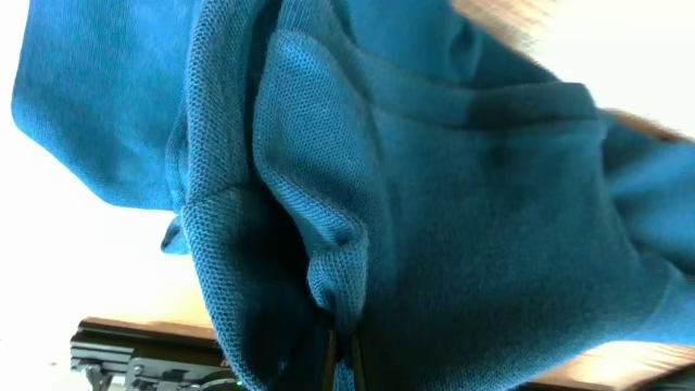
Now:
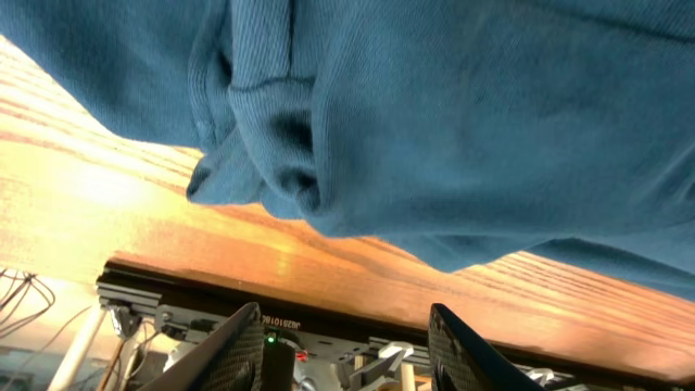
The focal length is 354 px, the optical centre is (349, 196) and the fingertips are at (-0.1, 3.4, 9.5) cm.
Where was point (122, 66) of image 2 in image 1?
[116, 154]
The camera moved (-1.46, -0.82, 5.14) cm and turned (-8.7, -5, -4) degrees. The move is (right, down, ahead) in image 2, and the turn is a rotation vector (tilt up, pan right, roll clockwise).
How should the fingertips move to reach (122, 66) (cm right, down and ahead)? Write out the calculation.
In image 1: (116, 154)
Lens distortion: small
Corrected for the turn = (116, 154) rotated by (8.7, 5, 4) degrees = (157, 87)
Shift in x = 157 - 122 = 35 px
Pixels from centre = 157 - 349 = -192 px
Depth = (focal length × move right - pixels from centre × move ahead) / shift = (354 × (-1.46) - (-192) × 5.14) / 35 = (-516.84 - (-986.88)) / 35 = 470.04 / 35 = 13.4 cm
Right of the camera = (x - centre x) × depth / focal length = (122 - 349) × 13.4 / 354 = -8.6 cm
Down from the camera = (y - centre y) × depth / focal length = (66 - 196) × 13.4 / 354 = -4.9 cm
From the fingertips = (right, down, depth) - fingertips = (-8.6, -4.9, 13.4) - (-0.1, 3.4, 9.5) = (-8.5, -8.3, 3.9) cm
Between the fingers? no
